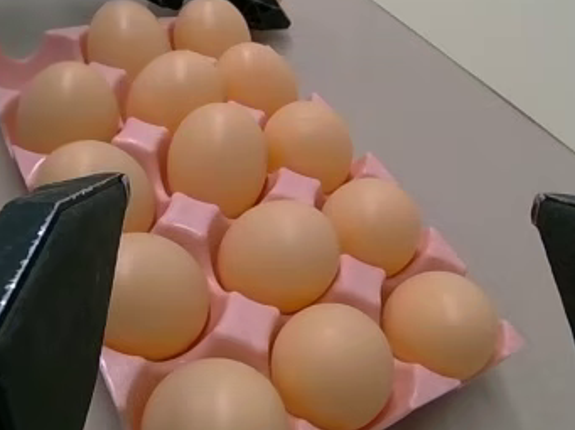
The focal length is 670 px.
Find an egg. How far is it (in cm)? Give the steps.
Pixel: (331, 358)
Edge pixels: (276, 338), (391, 395)
Size in the image = sqrt((391 - 276)**2 + (395 - 338)**2) = 128 px
Real size ~ 4.0 cm
Distance from the camera = focal length * real size / size in the image = 670 * 4.0 / 128 = 20.9 cm
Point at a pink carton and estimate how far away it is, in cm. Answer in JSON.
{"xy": [240, 327], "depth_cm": 21.4}
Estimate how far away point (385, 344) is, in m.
0.209
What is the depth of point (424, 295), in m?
0.232
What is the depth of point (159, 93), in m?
0.279
